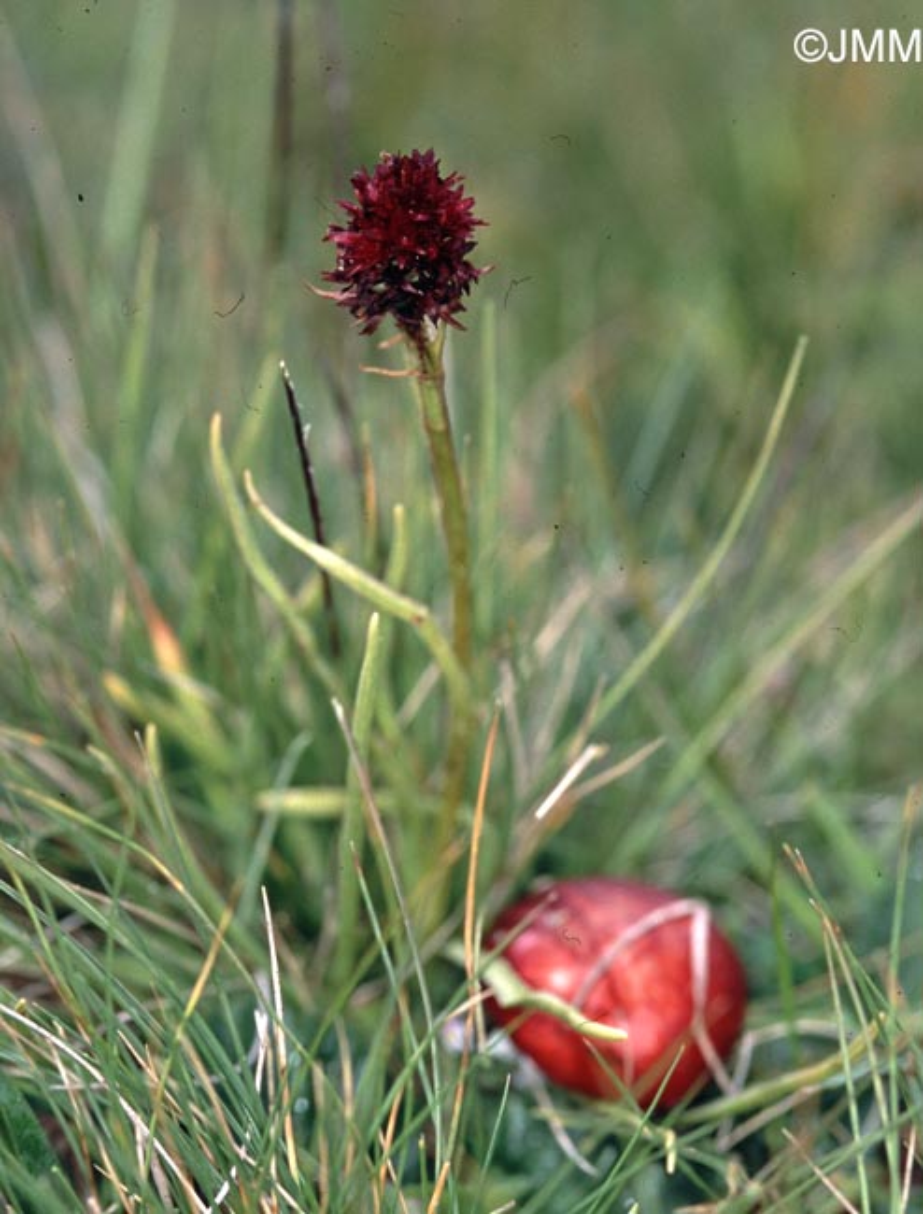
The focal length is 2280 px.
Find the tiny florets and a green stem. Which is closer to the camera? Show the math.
Tiny florets: pixel (404, 245), depth ≈ 26.6 cm
Green stem: pixel (456, 553), depth ≈ 29.6 cm
Compare the depths: 26.6 < 29.6
Closer to the camera: tiny florets
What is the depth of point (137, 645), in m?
0.355
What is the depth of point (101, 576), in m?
0.366
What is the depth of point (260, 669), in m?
0.351
